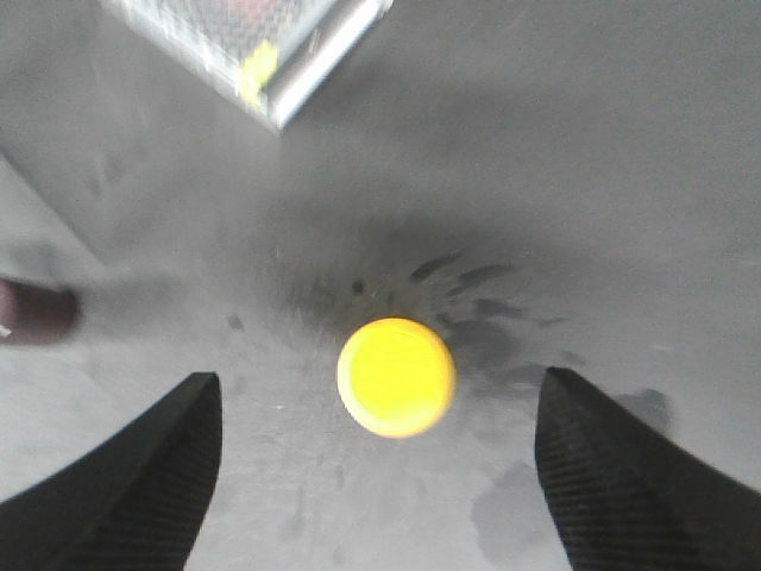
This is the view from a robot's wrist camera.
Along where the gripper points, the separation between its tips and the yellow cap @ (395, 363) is 7.0 centimetres.
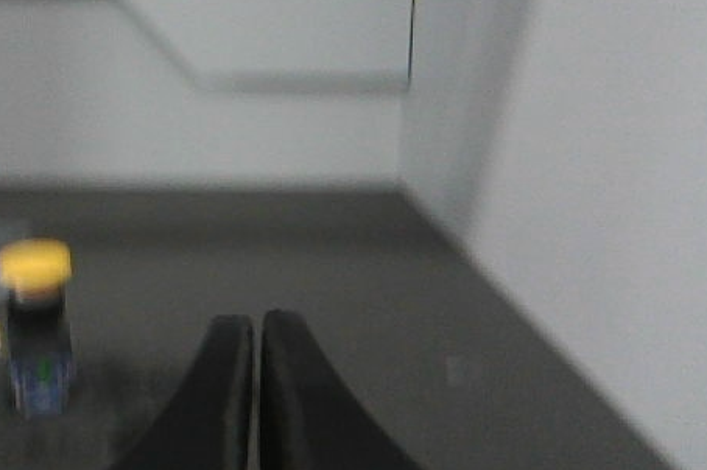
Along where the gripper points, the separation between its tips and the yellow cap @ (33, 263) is 27.3 centimetres.
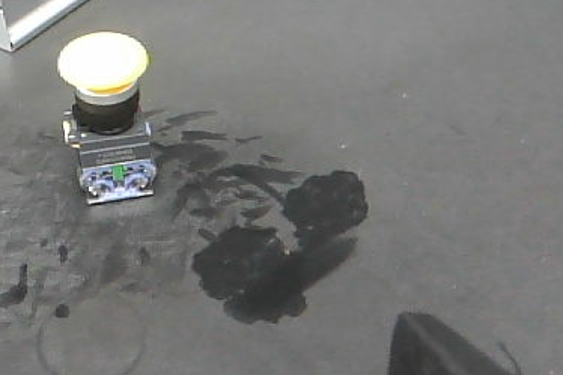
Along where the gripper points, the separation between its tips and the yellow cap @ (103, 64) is 21.5 centimetres.
